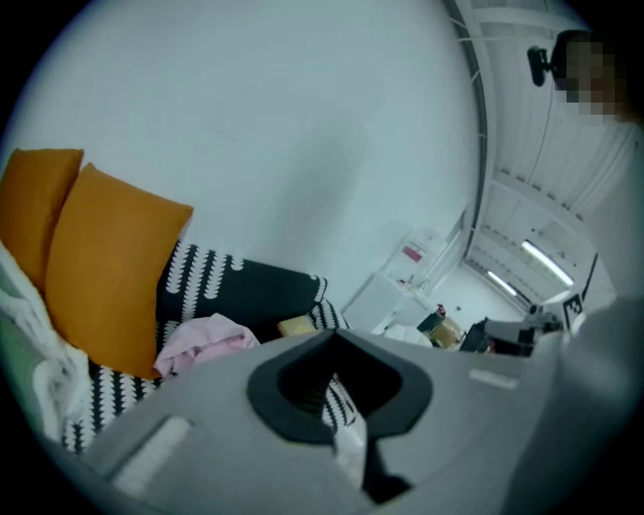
The camera sees the surface at (435, 334) at a depth of 3.1 m.
Going straight from the surface at (435, 334) to the cloth at (206, 341) covers 4.4 m.
Looking through the camera, the cloth at (206, 341) is about 0.4 m away.
From where the picture was taken, the surface at (348, 188) is about 0.6 m away.
In terms of distance to the camera, between the surface at (262, 237) and the surface at (449, 289) the larger belongs to the surface at (449, 289).
